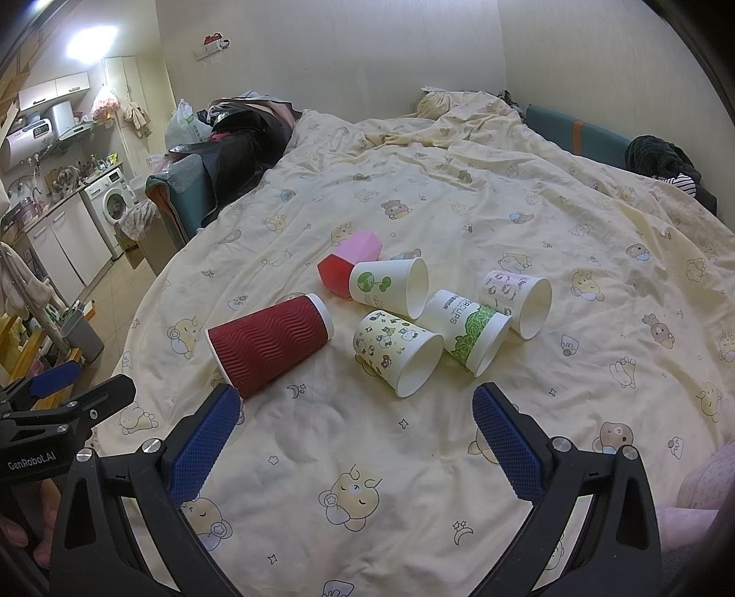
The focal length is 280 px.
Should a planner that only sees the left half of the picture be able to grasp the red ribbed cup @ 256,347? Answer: yes
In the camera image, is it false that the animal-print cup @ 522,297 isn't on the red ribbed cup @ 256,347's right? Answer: yes
